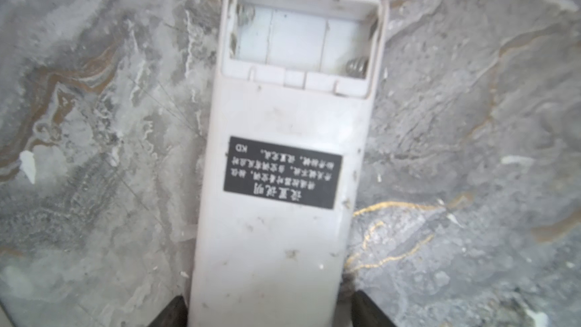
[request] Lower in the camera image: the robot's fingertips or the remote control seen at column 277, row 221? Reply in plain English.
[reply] In the camera image, the robot's fingertips appear lower than the remote control seen at column 277, row 221.
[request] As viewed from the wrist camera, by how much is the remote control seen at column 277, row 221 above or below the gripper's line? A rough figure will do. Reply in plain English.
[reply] I'd say 0.04m up.
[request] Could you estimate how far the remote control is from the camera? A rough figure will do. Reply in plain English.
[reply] I'd estimate 0.08m.
